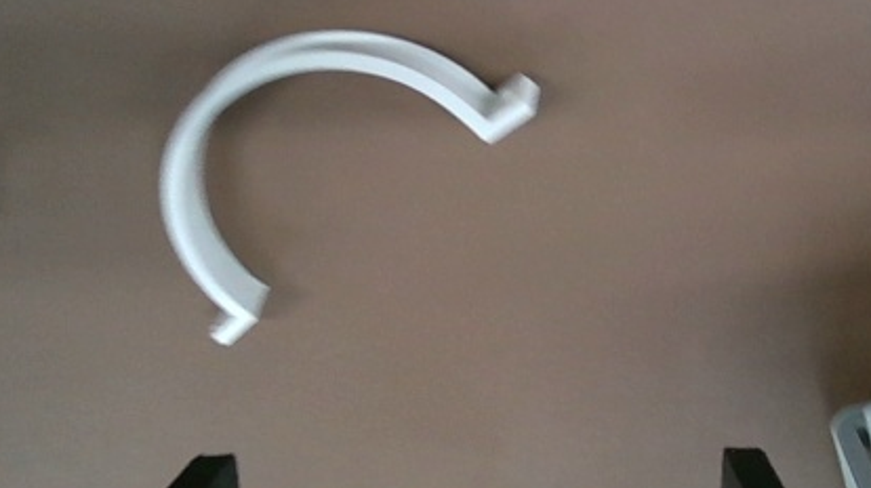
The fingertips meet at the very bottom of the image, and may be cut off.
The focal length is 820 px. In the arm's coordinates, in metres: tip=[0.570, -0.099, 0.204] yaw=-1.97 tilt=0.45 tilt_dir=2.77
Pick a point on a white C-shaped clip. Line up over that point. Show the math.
White C-shaped clip: at (289, 62)
Going straight down, the gripper lands at: (500, 52)
Offset right in the picture ≈ -0.085 m
Offset up in the picture ≈ 0.005 m
Picture right, in the arm's axes = (cos(yaw), sin(yaw)) = (cos(-1.97), sin(-1.97)) = (-0.389, -0.921)
Picture up, in the arm's axes = (-sin(yaw), cos(yaw)) = (0.921, -0.389)
Move = offset right · picture right + offset up · picture up = -0.085 · (-0.389, -0.921) + 0.005 · (0.921, -0.389) = (0.038, 0.076) m
Goal = tip + move = (0.570, -0.099) + (0.038, 0.076) = (0.608, -0.023) m
Distance to move = √(0.038² + 0.076²) = 0.085 m
Lined up to begin with (within 0.02 m)? 0.085 ≥ 0.02, so no
